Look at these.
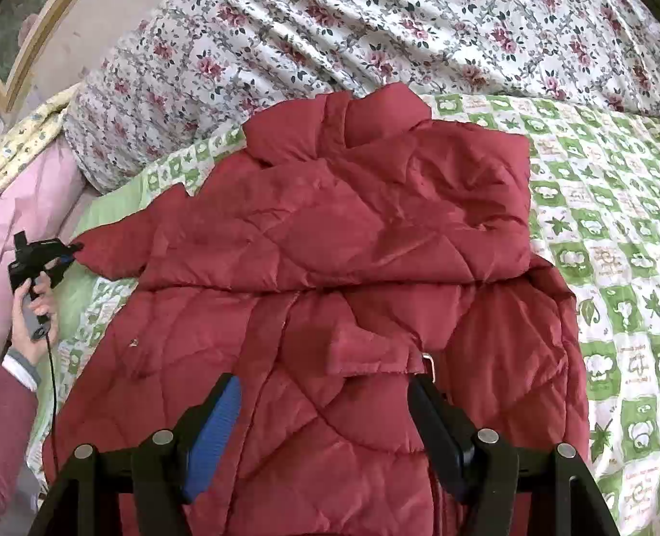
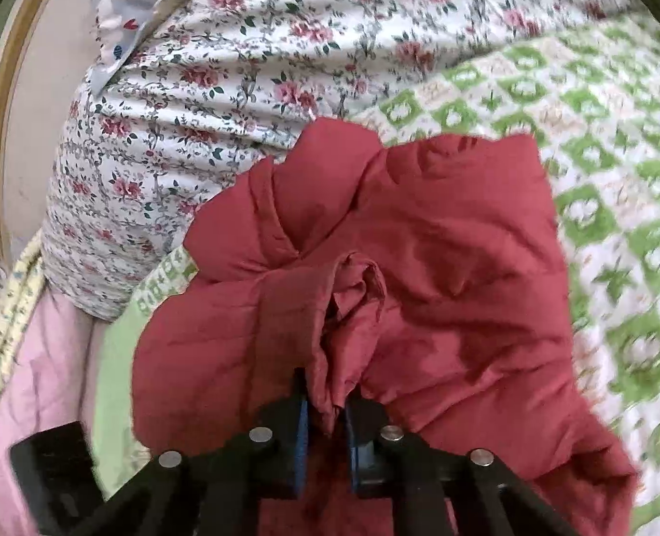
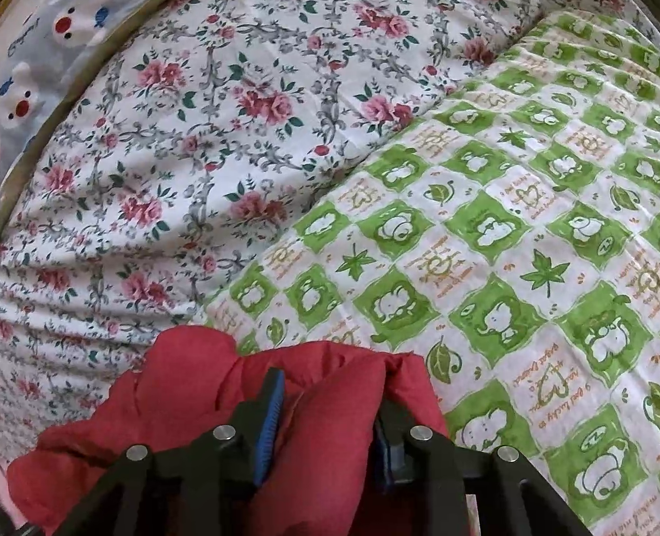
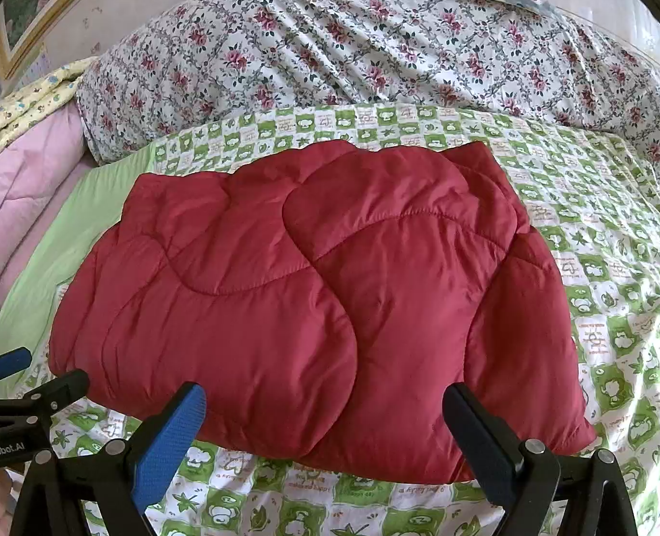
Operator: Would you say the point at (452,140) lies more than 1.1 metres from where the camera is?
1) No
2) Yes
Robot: 1
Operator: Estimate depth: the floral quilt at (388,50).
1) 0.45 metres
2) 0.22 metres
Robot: 1
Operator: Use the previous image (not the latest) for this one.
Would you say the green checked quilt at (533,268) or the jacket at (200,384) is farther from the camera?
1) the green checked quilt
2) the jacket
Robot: 2
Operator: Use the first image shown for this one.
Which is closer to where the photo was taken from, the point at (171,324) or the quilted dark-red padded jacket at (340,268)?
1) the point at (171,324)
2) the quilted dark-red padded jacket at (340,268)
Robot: 2
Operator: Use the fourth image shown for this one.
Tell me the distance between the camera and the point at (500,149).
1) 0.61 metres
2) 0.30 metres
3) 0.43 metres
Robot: 3
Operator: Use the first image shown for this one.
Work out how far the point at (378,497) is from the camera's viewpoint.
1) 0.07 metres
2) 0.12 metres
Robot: 2
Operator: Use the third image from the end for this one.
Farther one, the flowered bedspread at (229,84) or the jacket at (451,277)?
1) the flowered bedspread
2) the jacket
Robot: 1
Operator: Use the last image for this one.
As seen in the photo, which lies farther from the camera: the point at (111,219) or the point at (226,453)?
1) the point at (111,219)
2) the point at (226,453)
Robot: 1
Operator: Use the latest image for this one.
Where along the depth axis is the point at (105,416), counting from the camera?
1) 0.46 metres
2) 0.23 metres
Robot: 2
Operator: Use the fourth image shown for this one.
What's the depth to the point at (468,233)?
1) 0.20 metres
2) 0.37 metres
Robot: 1
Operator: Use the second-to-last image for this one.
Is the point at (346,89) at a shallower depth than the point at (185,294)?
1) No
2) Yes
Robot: 2
